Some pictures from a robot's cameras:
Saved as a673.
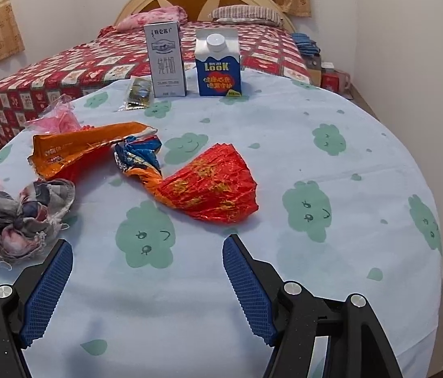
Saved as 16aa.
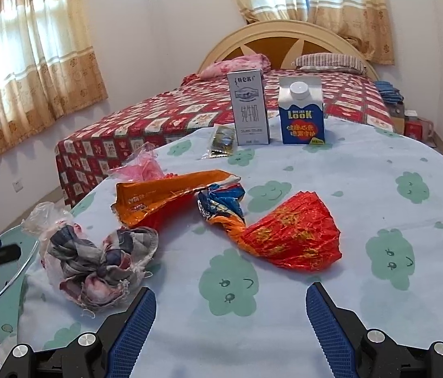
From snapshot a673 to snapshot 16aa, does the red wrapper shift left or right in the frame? Right
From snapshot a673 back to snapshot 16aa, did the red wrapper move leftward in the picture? No
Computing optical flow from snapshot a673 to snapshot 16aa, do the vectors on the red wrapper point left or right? Right
